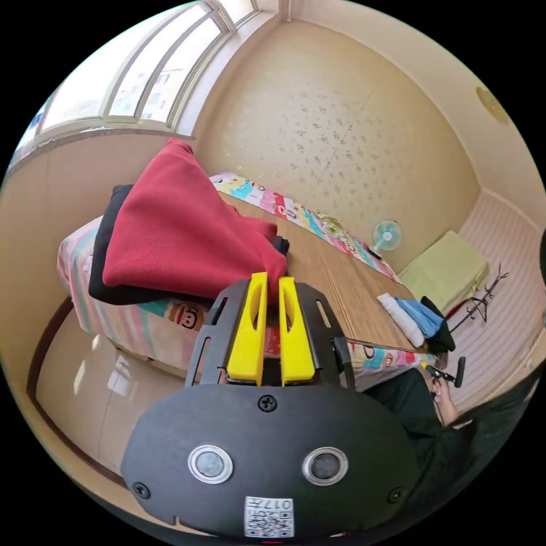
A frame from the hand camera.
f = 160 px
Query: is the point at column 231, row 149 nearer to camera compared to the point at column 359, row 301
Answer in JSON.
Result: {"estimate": false}
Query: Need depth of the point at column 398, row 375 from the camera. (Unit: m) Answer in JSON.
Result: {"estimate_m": 0.60}
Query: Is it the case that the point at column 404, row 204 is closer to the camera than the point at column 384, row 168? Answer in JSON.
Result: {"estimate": false}
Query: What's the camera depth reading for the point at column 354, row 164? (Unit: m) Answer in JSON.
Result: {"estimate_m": 1.49}
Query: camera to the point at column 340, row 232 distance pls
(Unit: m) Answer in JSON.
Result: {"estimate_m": 1.64}
